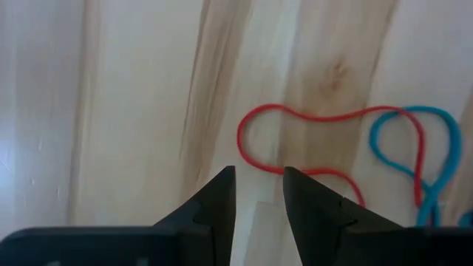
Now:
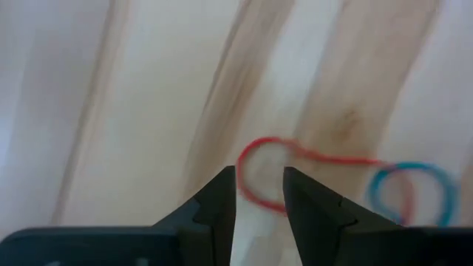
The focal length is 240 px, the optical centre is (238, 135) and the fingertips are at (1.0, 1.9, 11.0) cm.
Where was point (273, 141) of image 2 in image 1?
[267, 108]
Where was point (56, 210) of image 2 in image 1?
[68, 209]
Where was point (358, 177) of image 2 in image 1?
[355, 129]
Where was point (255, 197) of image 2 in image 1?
[256, 162]
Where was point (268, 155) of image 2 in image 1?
[264, 122]
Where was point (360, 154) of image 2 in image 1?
[354, 107]
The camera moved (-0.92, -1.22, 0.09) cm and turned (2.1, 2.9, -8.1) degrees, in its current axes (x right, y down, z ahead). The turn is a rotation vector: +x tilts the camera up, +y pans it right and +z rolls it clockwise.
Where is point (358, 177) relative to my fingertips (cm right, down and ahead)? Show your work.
In image 1: (355, 129)
Lens distortion: small
Without the rotation = (355, 129) rotated by (-2.1, -2.9, 8.1) degrees = (340, 153)
Shift in y = 153 - 177 = -24 px
Pixels from centre = 153 - 135 = 18 px
Depth = (focal length × move down - pixels from centre × move ahead) / shift = (240 × (-1.22) - 18 × 0.09) / (-24) = (-292.8 - 1.62) / (-24) = -294.42 / (-24) = 12.3 cm
Right of the camera = (x - centre x) × depth / focal length = (358 - 238) × 12.3 / 240 = 6.2 cm
Down from the camera = (y - centre y) × depth / focal length = (177 - 135) × 12.3 / 240 = 2.2 cm
From the fingertips = (right, down, depth) - fingertips = (6.2, 2.2, 12.3) - (1.0, 1.9, 11.0) = (5.2, 0.3, 1.3) cm
Between the fingers? no
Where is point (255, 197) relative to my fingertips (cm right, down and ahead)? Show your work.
In image 1: (256, 162)
Lens distortion: small
Without the rotation = (256, 162) rotated by (-2.1, -2.9, 8.1) degrees = (239, 172)
Shift in y = 172 - 197 = -25 px
Pixels from centre = 172 - 135 = 37 px
Depth = (focal length × move down - pixels from centre × move ahead) / shift = (240 × (-1.22) - 37 × 0.09) / (-25) = (-292.8 - 3.33) / (-25) = -296.13 / (-25) = 11.8 cm
Right of the camera = (x - centre x) × depth / focal length = (255 - 238) × 11.8 / 240 = 0.8 cm
Down from the camera = (y - centre y) × depth / focal length = (197 - 135) × 11.8 / 240 = 3.0 cm
From the fingertips = (right, down, depth) - fingertips = (0.8, 3.0, 11.8) - (1.0, 1.9, 11.0) = (-0.2, 1.1, 0.8) cm
Between the fingers? maybe
